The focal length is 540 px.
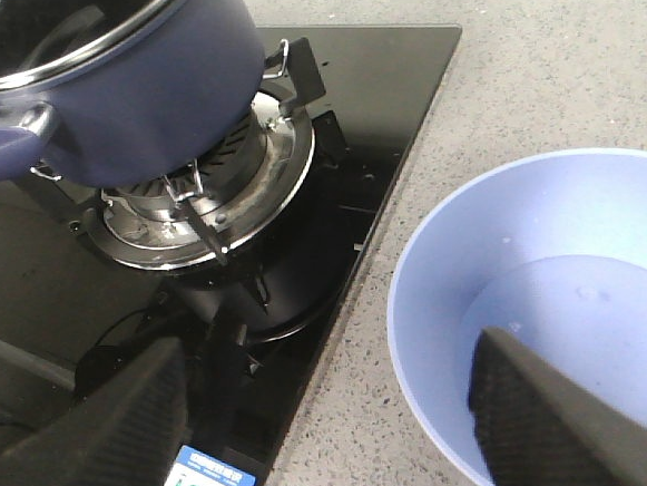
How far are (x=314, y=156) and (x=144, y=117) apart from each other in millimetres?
133

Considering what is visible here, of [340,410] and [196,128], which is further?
[196,128]

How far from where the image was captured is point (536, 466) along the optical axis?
87mm

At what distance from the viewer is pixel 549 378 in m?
0.091

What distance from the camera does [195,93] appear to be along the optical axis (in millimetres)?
286

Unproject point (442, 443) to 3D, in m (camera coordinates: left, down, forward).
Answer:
(-0.039, 0.066, 0.183)

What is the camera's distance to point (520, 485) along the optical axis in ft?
0.308

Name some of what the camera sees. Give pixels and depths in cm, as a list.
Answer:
- pot (117, 79): 25.9 cm
- side handle (5, 147): 25.1 cm
- bowl (550, 303): 26.0 cm

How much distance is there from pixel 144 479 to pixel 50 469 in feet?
0.085

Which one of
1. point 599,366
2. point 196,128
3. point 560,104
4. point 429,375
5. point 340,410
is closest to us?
point 429,375

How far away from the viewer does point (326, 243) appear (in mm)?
334

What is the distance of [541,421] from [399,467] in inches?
7.26

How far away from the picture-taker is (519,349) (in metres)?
0.103

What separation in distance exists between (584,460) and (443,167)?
0.288 meters

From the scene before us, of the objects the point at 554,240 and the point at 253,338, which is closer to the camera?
the point at 554,240

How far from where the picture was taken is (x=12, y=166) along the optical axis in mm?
252

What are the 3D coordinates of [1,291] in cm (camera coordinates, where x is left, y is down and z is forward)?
(22.8, 3.4, 39.5)

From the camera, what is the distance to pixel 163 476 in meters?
0.101
